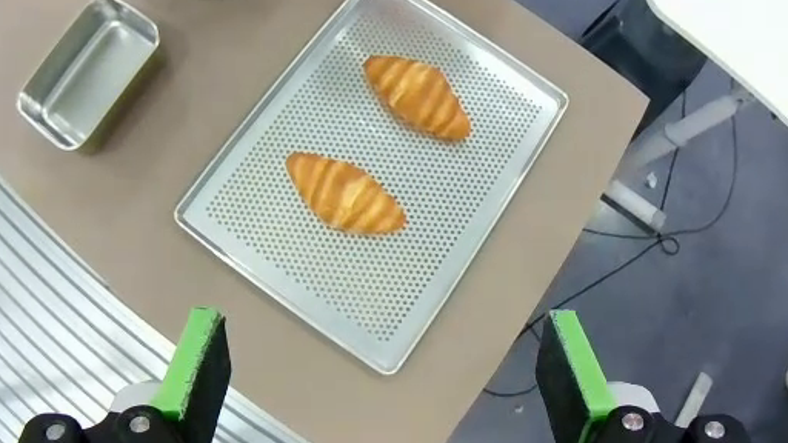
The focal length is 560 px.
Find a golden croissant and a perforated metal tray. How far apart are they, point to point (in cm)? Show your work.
Golden croissant: pixel (342, 193), depth ~ 58.7 cm
Perforated metal tray: pixel (373, 293), depth ~ 61.0 cm
Offset across the image ~ 11.8 cm
Depth offset = 61.0 - 58.7 = 2.3 cm
Total distance = sqrt(offset across the image**2 + depth offset**2) = sqrt(11.8**2 + 2.3**2) = 12.0 cm
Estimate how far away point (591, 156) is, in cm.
67.6
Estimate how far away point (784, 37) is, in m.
0.767
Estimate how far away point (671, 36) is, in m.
1.280
